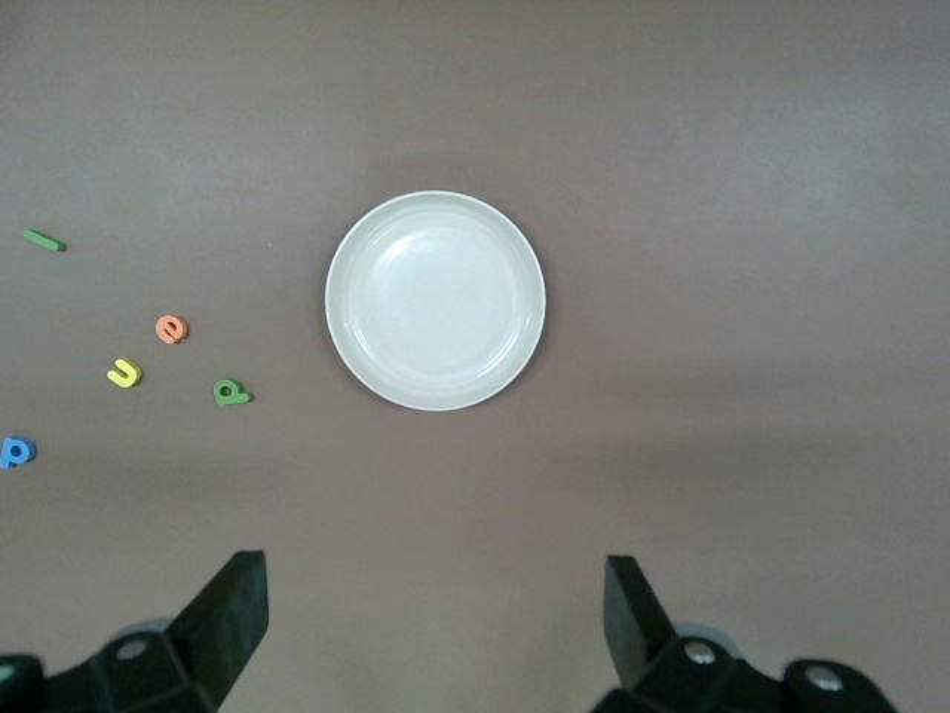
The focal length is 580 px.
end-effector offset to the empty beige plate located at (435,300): 2.6cm to the left, 7.0cm up, 38.4cm forward
